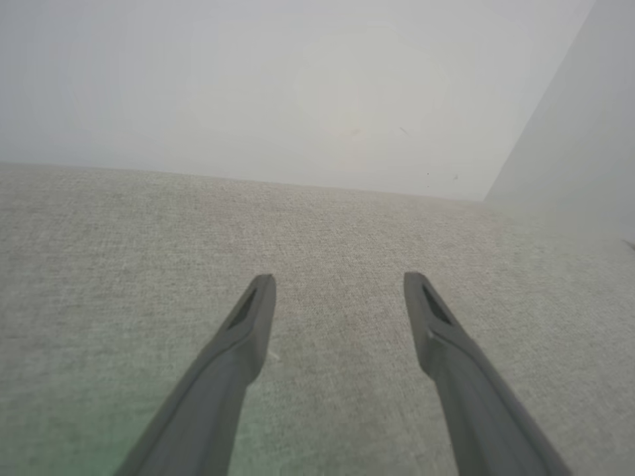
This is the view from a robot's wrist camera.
For the log: distance between the point at 223,97 and the point at 61,286, in mm? Tell me briefly.
Answer:
335 mm
closer one? the point at 406,232 / the point at 223,97
Tell me briefly.
Answer:
Should be the point at 406,232.
depth from camera for the point at 45,120
(in mm) Tell me briefly.
Answer:
About 370 mm from the camera.
Need to know the nearer one: the point at 448,398 or the point at 81,109. Answer in a sentence.
Answer:
It looks like the point at 448,398 is nearer.
